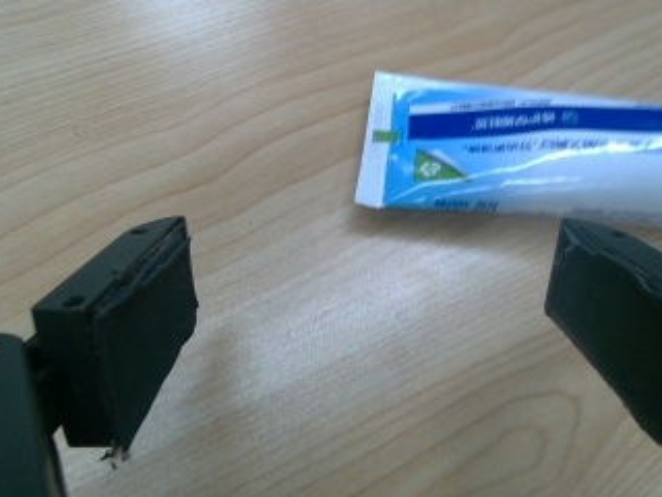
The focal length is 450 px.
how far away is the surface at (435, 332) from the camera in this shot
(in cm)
12.7cm.

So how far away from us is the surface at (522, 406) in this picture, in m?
0.118m.

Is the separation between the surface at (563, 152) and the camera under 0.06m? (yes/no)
No.

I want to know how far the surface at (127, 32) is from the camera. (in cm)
17.8cm.

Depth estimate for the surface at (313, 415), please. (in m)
0.116m.

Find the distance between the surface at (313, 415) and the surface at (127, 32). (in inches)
6.4in.

